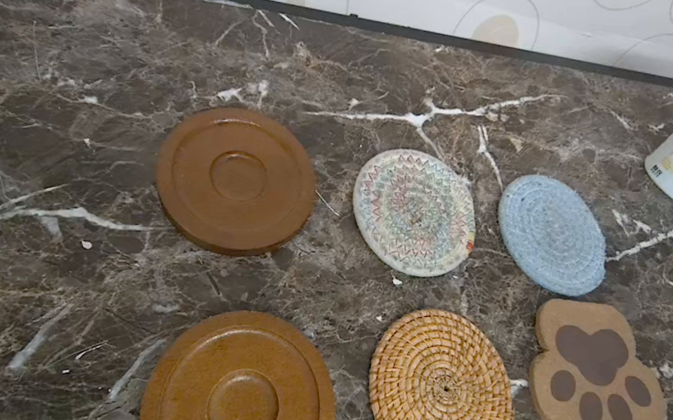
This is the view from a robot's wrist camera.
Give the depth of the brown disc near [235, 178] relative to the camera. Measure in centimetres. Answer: I'd say 33.9 cm.
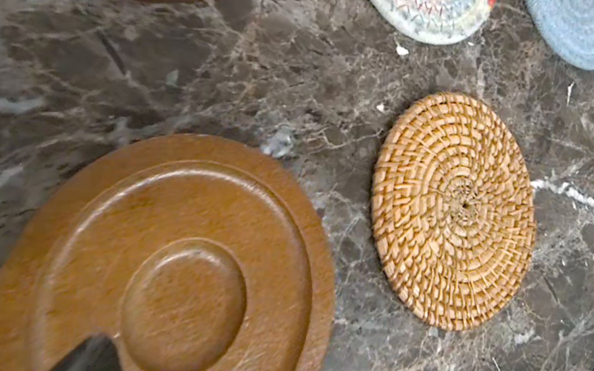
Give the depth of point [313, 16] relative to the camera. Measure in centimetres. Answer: I'd say 20.9 cm.
